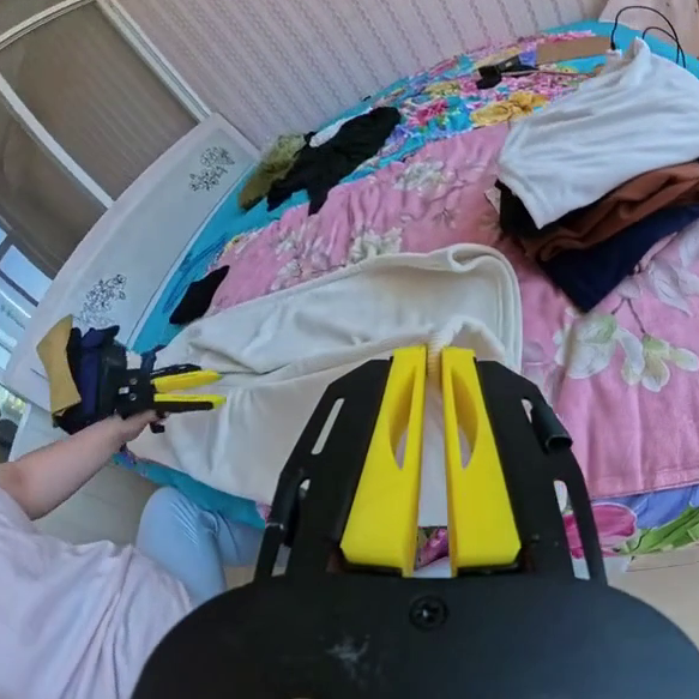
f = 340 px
ok so the surface at <350, 336> and the surface at <654, 368>, which one is further away from the camera in this shot
a. the surface at <350, 336> b. the surface at <654, 368>

a

For this image, determine the depth of the surface at <313, 71>.
a. 420 centimetres b. 652 centimetres c. 174 centimetres d. 271 centimetres

c

Compute the depth of the surface at <578, 361> in camera coordinates.
a. 23 centimetres b. 75 centimetres c. 34 centimetres d. 51 centimetres

c

How far apart, point to point, are the surface at <142, 308> and the surface at <350, 336>?
a. 316 centimetres b. 154 centimetres

b

Is the surface at <383, 161> in front of the surface at <142, 308>, as seen from the camera?
a. Yes b. No

a

Estimate depth: the surface at <184, 194>.
a. 187 centimetres b. 411 centimetres c. 277 centimetres d. 127 centimetres

a

Distance from the surface at <313, 71> to the surface at <654, 368>?
a. 156 centimetres b. 240 centimetres

b

